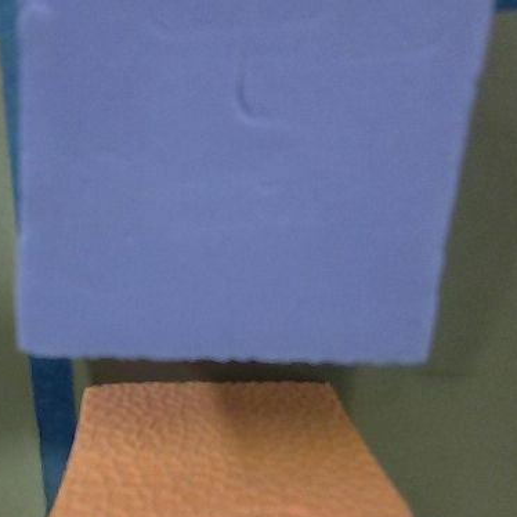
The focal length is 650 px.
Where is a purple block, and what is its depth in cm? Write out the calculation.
Pixel: (241, 169)
Endpoints: (18, 181), (456, 181)
Apparent size = 456 − 18 = 438 px
Actual size ≈ 5.7 cm
Distance from the camera = focal length × actual size / apparent size = 650 × 5.7 / 438 = 8.5 cm
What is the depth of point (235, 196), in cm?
8.4
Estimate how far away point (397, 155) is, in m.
0.083
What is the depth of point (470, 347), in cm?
15.7
